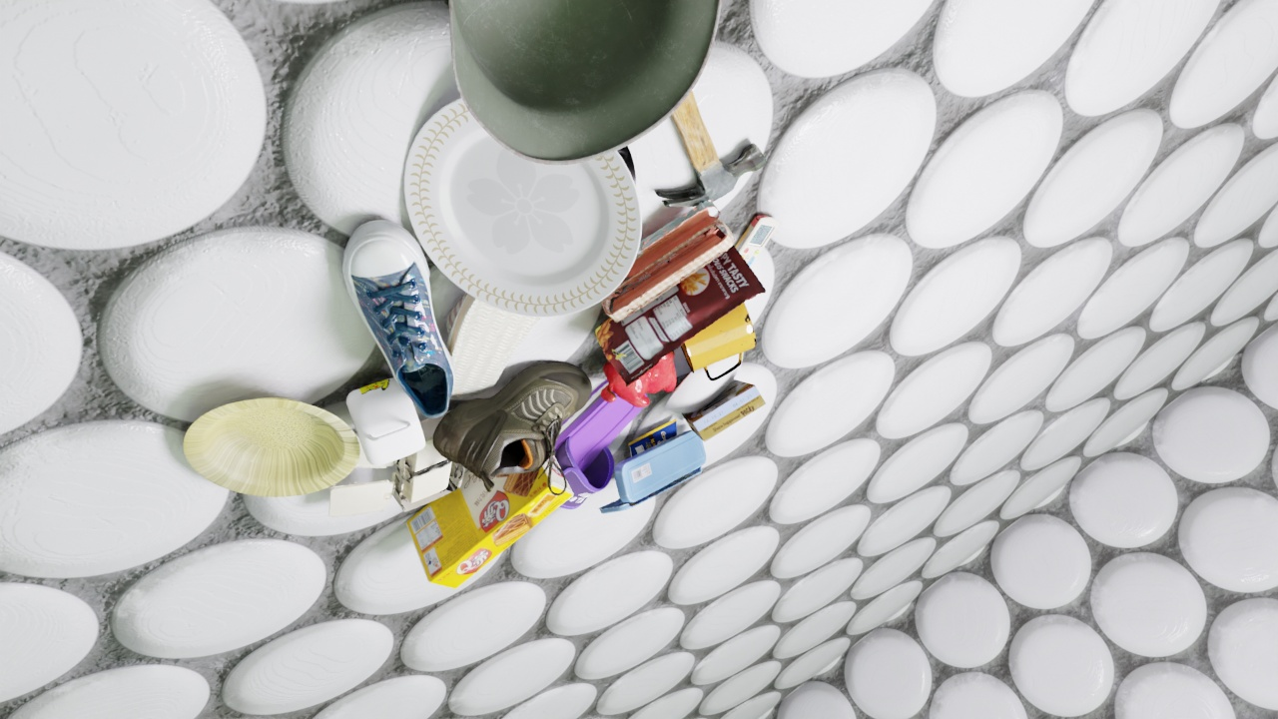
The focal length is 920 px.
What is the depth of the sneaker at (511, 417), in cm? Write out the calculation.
Edges: (441, 454), (588, 377)
True span across the view ≈ 21.1 cm
Apparent span = √((588 - 441)² + (454 - 377)²) = 166 px
Depth = focal length · true span / apparent span = 920 · 21.1 / 166 = 116.9 cm
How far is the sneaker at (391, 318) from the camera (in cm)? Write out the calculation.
Edges: (358, 226), (448, 407)
True span across the view ≈ 21.3 cm
Apparent span = √((448 - 358)² + (407 - 226)²) = 202 px
Depth = focal length · true span / apparent span = 920 · 21.3 / 202 = 97.0 cm
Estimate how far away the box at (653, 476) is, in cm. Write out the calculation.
Edges: (601, 507), (705, 457)
True span across the view ≈ 17.9 cm
Apparent span = √((705 - 601)² + (507 - 457)²) = 115 px
Depth = focal length · true span / apparent span = 920 · 17.9 / 115 = 143.2 cm
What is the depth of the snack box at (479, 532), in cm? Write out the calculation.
Edges: (423, 566), (553, 461)
True span across the view ≈ 23.6 cm
Apparent span = √((553 - 423)² + (566 - 461)²) = 167 px
Depth = focal length · true span / apparent span = 920 · 23.6 / 167 = 130.0 cm
